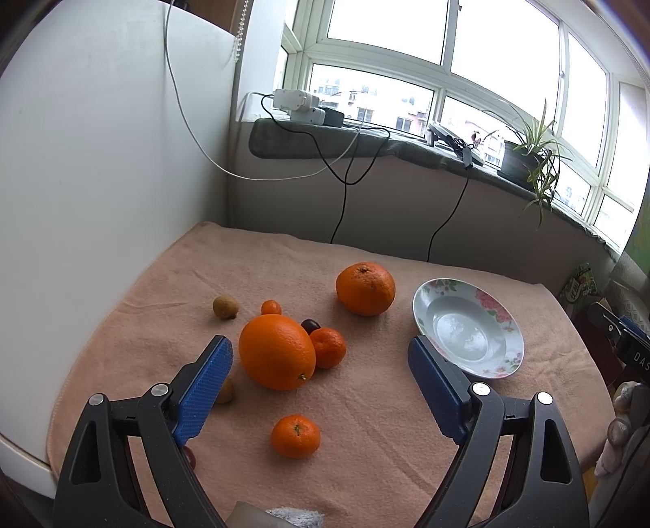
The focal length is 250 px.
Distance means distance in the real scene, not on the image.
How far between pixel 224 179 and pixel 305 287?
354 millimetres

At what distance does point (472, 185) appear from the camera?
48.3 cm

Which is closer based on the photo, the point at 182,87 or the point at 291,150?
the point at 182,87

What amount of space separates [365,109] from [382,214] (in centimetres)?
89.8

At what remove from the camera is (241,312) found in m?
0.285

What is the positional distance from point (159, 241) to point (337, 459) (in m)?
0.362

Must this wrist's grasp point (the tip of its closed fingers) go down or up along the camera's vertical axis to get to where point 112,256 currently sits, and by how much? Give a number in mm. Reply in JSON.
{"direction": "up", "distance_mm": 50}

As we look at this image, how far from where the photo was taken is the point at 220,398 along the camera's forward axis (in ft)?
0.596

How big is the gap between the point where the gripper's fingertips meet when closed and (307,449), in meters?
0.100

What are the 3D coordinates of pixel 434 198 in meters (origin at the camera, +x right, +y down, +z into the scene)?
(0.257, -0.161, 0.508)

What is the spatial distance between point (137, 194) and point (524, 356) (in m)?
0.588

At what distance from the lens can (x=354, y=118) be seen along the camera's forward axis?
44.00 inches

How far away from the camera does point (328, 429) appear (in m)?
0.185

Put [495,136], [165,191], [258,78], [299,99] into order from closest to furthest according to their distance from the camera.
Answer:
[165,191] → [299,99] → [258,78] → [495,136]

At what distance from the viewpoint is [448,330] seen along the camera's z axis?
29.8 centimetres

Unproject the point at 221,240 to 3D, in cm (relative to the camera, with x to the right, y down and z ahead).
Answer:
(-16.8, -5.0, 39.9)

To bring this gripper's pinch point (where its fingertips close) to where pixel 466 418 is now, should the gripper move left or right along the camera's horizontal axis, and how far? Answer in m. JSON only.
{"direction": "right", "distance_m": 0.046}

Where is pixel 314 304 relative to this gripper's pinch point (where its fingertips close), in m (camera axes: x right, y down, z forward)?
(-0.007, 0.008, 0.187)

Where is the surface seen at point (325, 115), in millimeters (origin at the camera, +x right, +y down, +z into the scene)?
(10, -341, 478)

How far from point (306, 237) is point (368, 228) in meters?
0.144

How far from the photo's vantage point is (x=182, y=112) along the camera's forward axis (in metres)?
0.269

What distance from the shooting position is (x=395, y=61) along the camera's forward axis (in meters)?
0.851

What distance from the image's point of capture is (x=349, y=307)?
294mm

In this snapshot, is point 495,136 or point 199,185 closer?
point 199,185

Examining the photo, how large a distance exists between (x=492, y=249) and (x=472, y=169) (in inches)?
9.22

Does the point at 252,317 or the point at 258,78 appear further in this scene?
the point at 258,78

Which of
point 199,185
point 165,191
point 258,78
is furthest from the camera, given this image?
point 258,78
